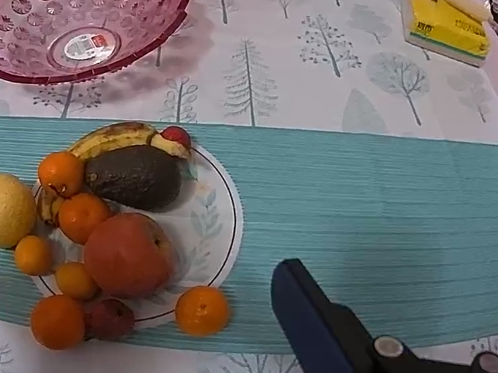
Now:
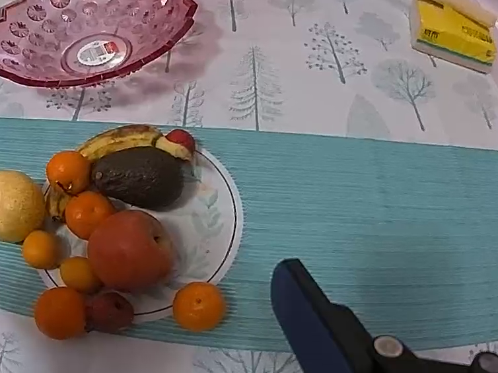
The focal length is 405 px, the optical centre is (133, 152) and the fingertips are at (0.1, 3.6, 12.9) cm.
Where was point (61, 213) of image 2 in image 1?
[54, 217]
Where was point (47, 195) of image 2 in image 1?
[38, 197]
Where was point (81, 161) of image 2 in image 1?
[74, 162]
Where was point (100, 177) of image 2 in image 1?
[95, 179]
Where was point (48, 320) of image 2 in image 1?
[45, 329]
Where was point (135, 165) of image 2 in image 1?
[130, 165]
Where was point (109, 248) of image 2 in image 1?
[105, 253]
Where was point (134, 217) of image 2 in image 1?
[132, 220]
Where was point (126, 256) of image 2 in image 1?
[124, 261]
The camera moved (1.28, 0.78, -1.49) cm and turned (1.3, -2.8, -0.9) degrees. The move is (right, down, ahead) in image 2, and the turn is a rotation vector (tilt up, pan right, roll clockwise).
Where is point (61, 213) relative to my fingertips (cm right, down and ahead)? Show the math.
Match in image 1: (54, 217)
Lens distortion: small
With the camera's turn undone = (54, 217) rotated by (-1.3, 2.8, 0.9) degrees = (73, 225)
Disparity in x = 73 − 61 = 12 px
Pixels from centre = 73 − 133 = -60 px
Depth = (focal length × move right − pixels from centre × move ahead) / disparity = (405 × 1.28 − (-60) × (-1.49)) / 12 = (518.4 − 89.4) / 12 = 429 / 12 = 35.8 cm
Right of the camera ≈ -6.5 cm
Down from the camera ≈ 5.5 cm
Offset = (right, down, depth) − fingertips = (-6.5, 5.5, 35.8) − (0.1, 3.6, 12.9) = (-6.6, 1.9, 22.9) cm
Would closing now pinch that exact spot? no
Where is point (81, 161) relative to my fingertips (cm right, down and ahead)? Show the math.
Match in image 1: (74, 162)
Lens distortion: small
With the camera's turn undone = (74, 162) rotated by (-1.3, 2.8, 0.9) degrees = (94, 170)
Disparity in x = 94 − 81 = 13 px
Pixels from centre = 94 − 133 = -39 px
Depth = (focal length × move right − pixels from centre × move ahead) / disparity = (405 × 1.28 − (-39) × (-1.49)) / 13 = (518.4 − 58.11) / 13 = 460.29 / 13 = 35.4 cm
Right of the camera = (x − centre x) × depth / focal length = (81 − 133) × 35.4 / 405 = -4.5 cm
Down from the camera = (y − centre y) × depth / focal length = (161 − 152) × 35.4 / 405 = 0.8 cm
Offset = (right, down, depth) − fingertips = (-4.5, 0.8, 35.4) − (0.1, 3.6, 12.9) = (-4.6, -2.8, 22.5) cm
Would closing now pinch that exact spot? no
